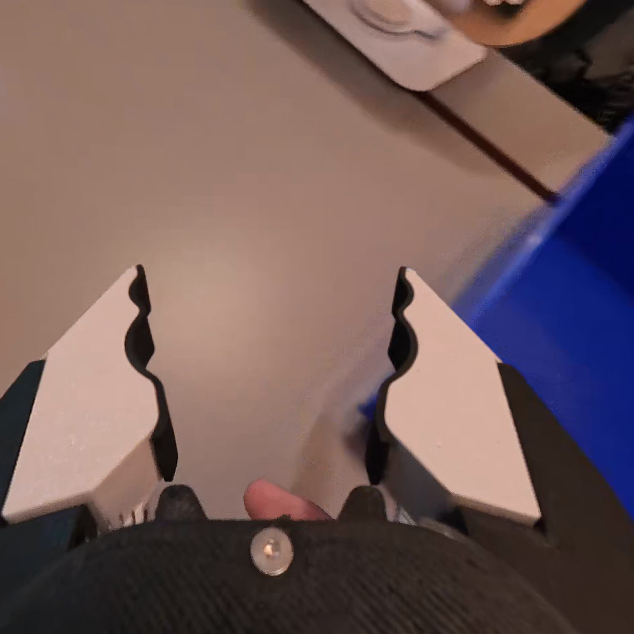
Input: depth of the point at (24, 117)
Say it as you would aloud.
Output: Twenty-four centimetres
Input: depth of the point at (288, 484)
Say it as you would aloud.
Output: Twenty-one centimetres
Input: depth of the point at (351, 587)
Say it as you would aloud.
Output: Five centimetres
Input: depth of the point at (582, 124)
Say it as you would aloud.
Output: Forty-six centimetres
